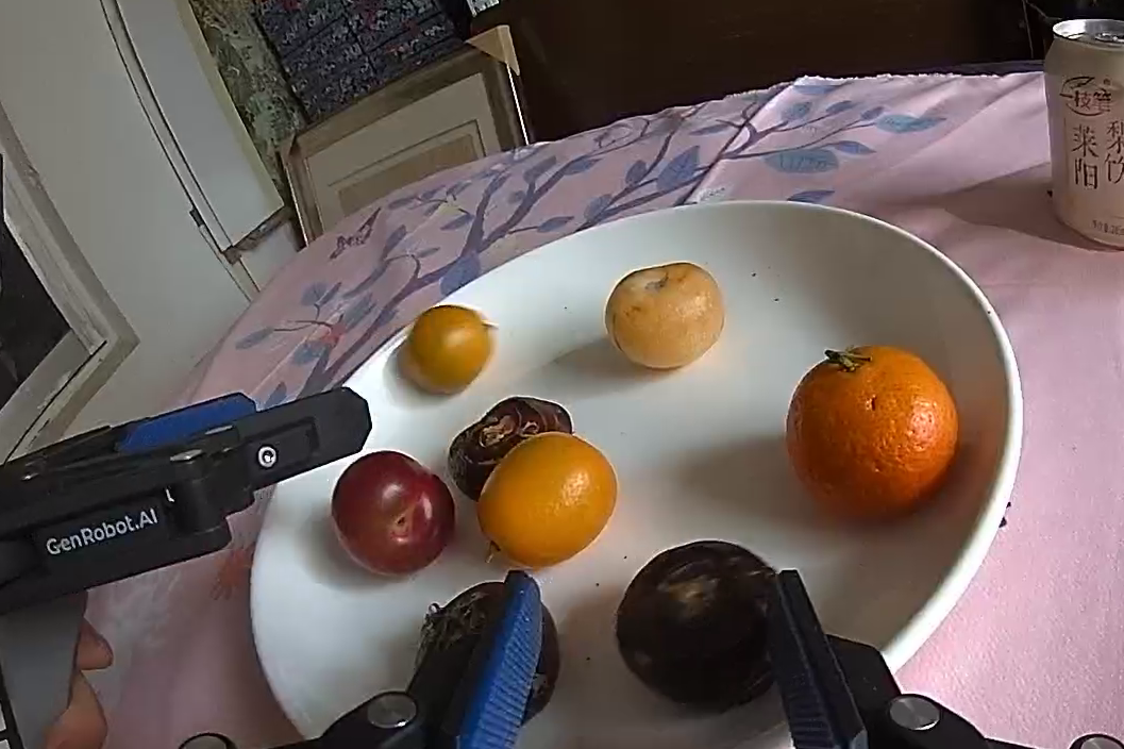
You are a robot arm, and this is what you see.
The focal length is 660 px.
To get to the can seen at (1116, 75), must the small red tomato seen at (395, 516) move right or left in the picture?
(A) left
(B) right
(B)
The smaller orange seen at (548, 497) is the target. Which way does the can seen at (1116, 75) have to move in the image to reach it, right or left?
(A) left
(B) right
(A)
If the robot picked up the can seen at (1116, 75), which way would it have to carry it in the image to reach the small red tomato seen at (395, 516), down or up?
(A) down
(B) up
(A)
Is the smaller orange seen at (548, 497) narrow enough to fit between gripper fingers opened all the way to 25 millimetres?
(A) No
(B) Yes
(A)
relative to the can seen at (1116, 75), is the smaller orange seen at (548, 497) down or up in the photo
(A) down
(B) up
(A)
